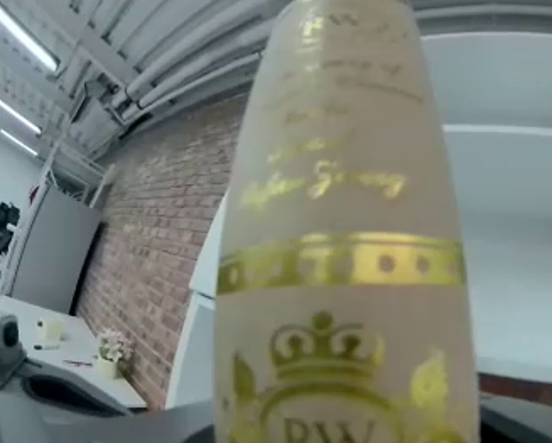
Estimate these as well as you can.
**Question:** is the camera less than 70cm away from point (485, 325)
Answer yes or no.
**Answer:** yes

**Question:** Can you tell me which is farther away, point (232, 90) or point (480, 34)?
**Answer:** point (232, 90)

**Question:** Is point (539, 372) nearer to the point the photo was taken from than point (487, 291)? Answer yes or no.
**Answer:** yes

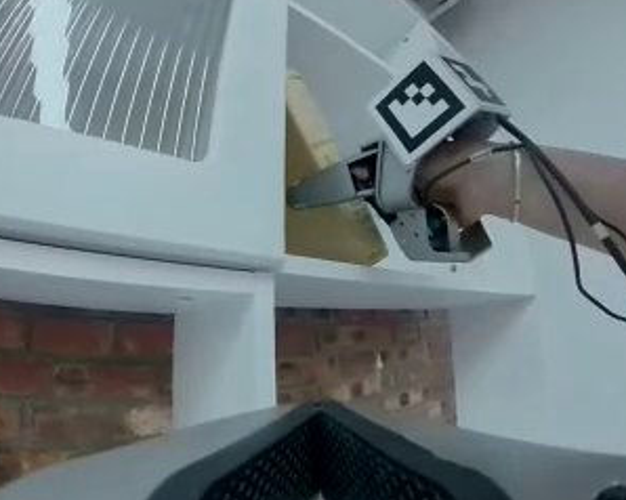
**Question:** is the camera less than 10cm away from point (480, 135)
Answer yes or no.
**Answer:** no

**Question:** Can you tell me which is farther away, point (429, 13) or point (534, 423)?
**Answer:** point (429, 13)

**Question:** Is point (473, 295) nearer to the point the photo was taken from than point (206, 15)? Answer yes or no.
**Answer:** no

